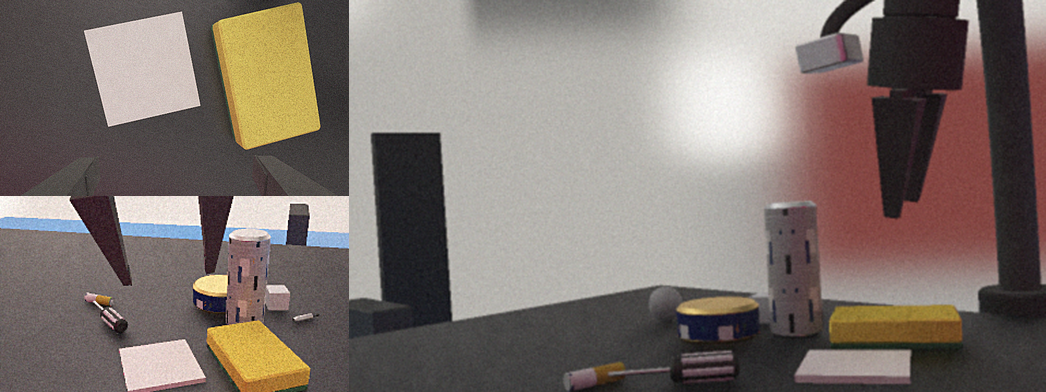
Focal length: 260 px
[request] Camera-to-sponge at (x=267, y=75) range? [metres] Leave out the unit.
[reply] 0.224
[request] How far off is the spot at (x=33, y=109) from whoever took this picture? [metres] Leave out the unit.
[reply] 0.232
[request] Give me the range from the camera to the spot at (x=256, y=74). [metres] Leave out the unit.
[reply] 0.223
[request] Which is more close to camera, the spot at (x=269, y=65) or the spot at (x=333, y=124)?
[reply] spot at (x=269, y=65)
